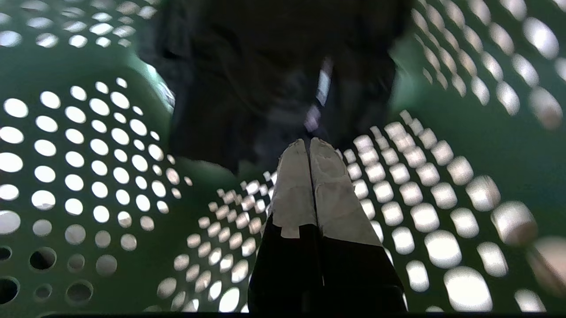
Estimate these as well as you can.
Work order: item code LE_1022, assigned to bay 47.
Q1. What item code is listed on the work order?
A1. The item code listed is LE_1022.

Q2. Is it the point at 274,79 or the point at 231,271 that's farther from the camera? Tell me briefly.
A2. The point at 274,79 is more distant.

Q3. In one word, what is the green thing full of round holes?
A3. Basket

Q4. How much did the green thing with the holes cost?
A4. I can't tell its price from the photo.

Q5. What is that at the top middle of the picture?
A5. It looks like a piece of dark, crumpled fabric.

Q6. Work out how far the basket at 89,155 is from the camera's viewpoint. In inches, please. Round it. Tell me briefly.
A6. Close to 11 inches.

